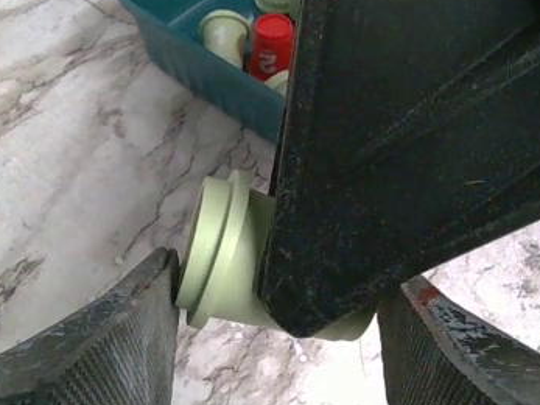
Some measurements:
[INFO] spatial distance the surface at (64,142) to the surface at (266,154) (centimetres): 13
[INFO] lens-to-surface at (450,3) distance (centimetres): 9
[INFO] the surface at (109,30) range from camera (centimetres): 47
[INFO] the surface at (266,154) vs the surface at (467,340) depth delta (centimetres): 30
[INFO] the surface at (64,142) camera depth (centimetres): 40
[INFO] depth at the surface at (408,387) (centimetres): 12
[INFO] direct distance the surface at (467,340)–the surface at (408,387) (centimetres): 3
